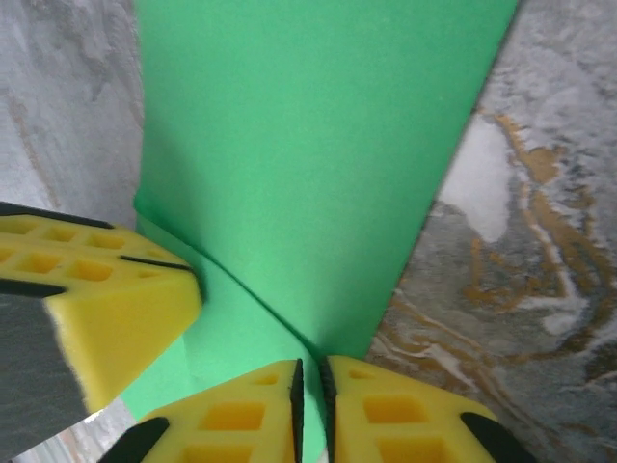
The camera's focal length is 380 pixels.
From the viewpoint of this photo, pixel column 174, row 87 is 0.11 m away.
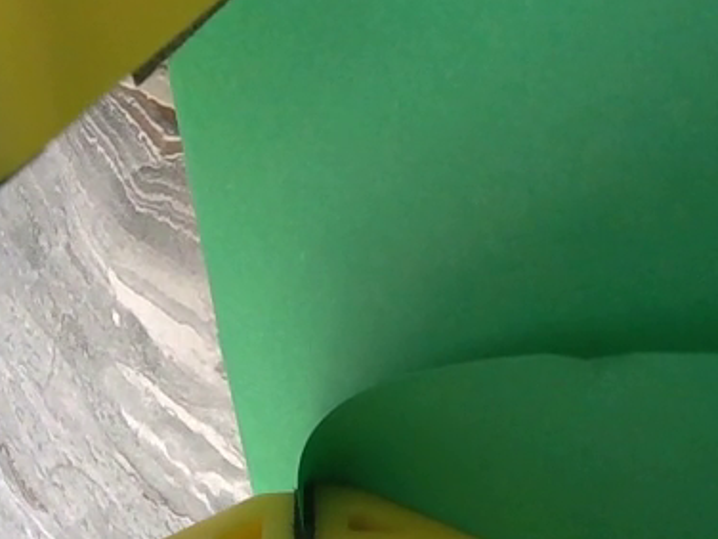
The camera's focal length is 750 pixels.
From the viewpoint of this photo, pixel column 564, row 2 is 0.06 m away.
